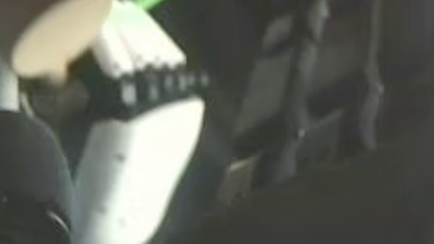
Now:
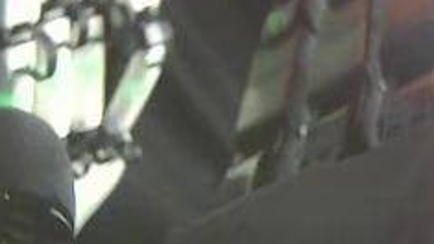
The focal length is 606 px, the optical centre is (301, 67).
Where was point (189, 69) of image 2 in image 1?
[222, 142]
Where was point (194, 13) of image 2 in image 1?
[228, 88]
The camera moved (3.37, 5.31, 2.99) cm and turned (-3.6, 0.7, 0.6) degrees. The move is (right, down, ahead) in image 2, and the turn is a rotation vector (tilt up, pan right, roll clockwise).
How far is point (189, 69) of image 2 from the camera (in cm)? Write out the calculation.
Same point in image 1: (222, 142)
Lens distortion: small
Corrected for the turn = (222, 142) rotated by (3.6, -0.7, -0.6) degrees = (216, 105)
Shift in y = 105 - 69 = 36 px
Pixels from centre = 105 - 67 = 38 px
Depth = (focal length · move down - pixels from centre · move ahead) / shift = (606 · 5.31 - 38 · 2.99) / 36 = (3217.86 - 113.62) / 36 = 3104.24 / 36 = 86.2 cm
